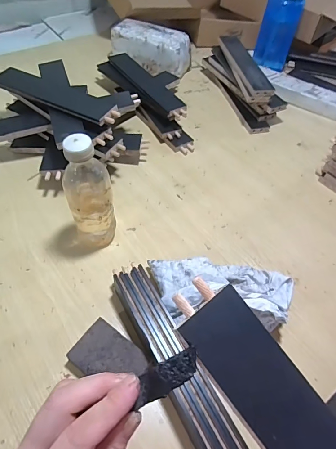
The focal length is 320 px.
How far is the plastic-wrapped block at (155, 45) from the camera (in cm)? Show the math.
Endpoints: (110, 38), (191, 60)
Physical span ≈ 24.6 cm
Span in pixels = √((191 − 110)² + (60 − 38)²) = 84 px
Depth = focal length × physical span / span in pixels = 320 × 24.6 / 84 = 93.7 cm
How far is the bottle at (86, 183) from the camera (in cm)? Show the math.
Endpoints: (77, 133), (97, 247)
Physical span ≈ 18.5 cm
Span in pixels = √((97 − 77)² + (247 − 133)²) = 116 px
Depth = focal length × physical span / span in pixels = 320 × 18.5 / 116 = 51.0 cm
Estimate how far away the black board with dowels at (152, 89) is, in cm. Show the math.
Endpoints: (125, 53), (183, 116)
Physical span ≈ 21.5 cm
Span in pixels = √((183 − 125)² + (116 − 53)²) = 86 px
Depth = focal length × physical span / span in pixels = 320 × 21.5 / 86 = 80.0 cm
